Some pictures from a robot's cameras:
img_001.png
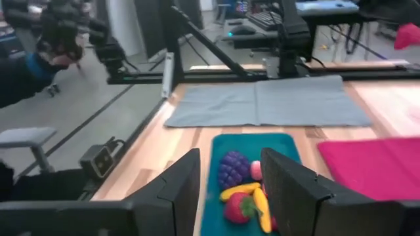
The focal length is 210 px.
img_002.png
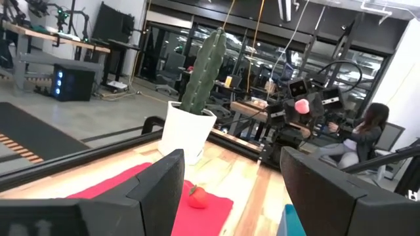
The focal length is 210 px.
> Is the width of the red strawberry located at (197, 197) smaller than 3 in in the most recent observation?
Yes.
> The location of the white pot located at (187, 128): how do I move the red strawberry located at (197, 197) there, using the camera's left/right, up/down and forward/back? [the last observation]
1.4 in left, 5.0 in up, 5.4 in forward.
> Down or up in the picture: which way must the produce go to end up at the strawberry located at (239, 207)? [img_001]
Down.
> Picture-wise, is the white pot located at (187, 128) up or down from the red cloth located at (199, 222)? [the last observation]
Up.
